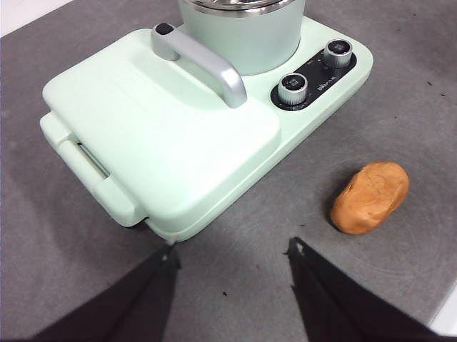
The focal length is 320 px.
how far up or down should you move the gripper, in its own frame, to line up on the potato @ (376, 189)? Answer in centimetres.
6.0 down
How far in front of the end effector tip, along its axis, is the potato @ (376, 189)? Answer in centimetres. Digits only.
19.5
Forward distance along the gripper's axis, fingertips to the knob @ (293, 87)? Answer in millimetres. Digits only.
275
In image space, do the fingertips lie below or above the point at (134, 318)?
Above.
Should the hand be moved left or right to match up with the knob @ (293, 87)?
right
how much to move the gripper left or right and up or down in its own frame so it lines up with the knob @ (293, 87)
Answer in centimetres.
6.6 right and 3.1 up
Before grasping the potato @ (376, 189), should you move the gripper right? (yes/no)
Yes.
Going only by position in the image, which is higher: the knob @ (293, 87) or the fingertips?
The knob @ (293, 87).
